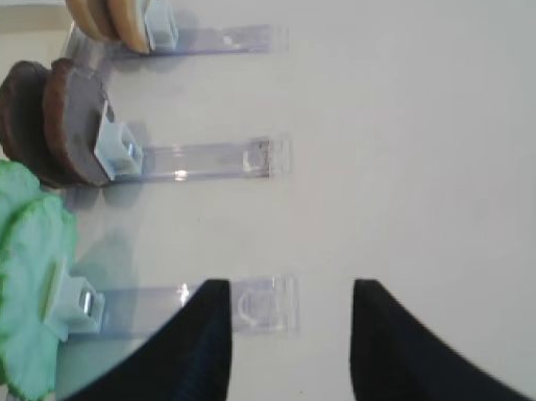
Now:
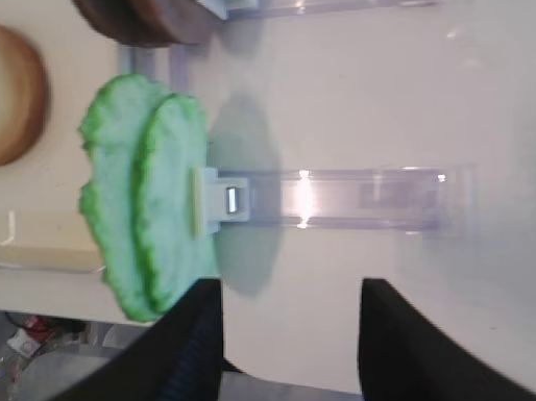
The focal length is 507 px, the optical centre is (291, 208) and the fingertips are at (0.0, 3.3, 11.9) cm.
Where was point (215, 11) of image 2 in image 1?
[105, 170]
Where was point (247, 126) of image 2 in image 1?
[113, 257]
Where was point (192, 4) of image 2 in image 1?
[90, 154]
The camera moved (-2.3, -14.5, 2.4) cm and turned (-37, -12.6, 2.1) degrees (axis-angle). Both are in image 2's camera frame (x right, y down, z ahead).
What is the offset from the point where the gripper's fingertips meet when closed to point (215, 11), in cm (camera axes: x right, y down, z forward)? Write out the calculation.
Match in image 1: (105, 170)
Lens distortion: small
With the camera's turn undone = (105, 170) rotated by (37, 12.6, -2.1) degrees = (182, -213)
Parallax in y = -213 - 11 = -224 px
Pixels from centre = -213 - 208 = -421 px
Depth = (focal length × move down - pixels from centre × move ahead) / parallax = (507 × (-14.5) - (-421) × 2.4) / (-224) = (-7351.5 - (-1010.4)) / (-224) = -6341.1 / (-224) = 28.3 cm
Right of the camera = (x - centre x) × depth / focal length = (215 - 291) × 28.3 / 507 = -4.2 cm
Down from the camera = (y - centre y) × depth / focal length = (11 - 208) × 28.3 / 507 = -11.0 cm
From the fingertips = (right, down, depth) - fingertips = (-4.2, -11.0, 28.3) - (0.0, 3.3, 11.9) = (-4.2, -14.3, 16.4) cm
If I closed now, would that point be between the fingertips? no
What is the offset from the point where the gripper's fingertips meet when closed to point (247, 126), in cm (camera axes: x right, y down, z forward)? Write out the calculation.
Match in image 1: (113, 257)
Lens distortion: small
With the camera's turn undone = (113, 257) rotated by (37, 12.6, -2.1) degrees = (212, -91)
Parallax in y = -91 - 126 = -217 px
Pixels from centre = -91 - 208 = -299 px
Depth = (focal length × move down - pixels from centre × move ahead) / parallax = (507 × (-14.5) - (-299) × 2.4) / (-217) = (-7351.5 - (-717.6)) / (-217) = -6633.9 / (-217) = 30.6 cm
Right of the camera = (x - centre x) × depth / focal length = (247 - 291) × 30.6 / 507 = -2.7 cm
Down from the camera = (y - centre y) × depth / focal length = (126 - 208) × 30.6 / 507 = -4.9 cm
From the fingertips = (right, down, depth) - fingertips = (-2.7, -4.9, 30.6) - (0.0, 3.3, 11.9) = (-2.7, -8.2, 18.7) cm
If I closed now, would that point be between the fingertips? no
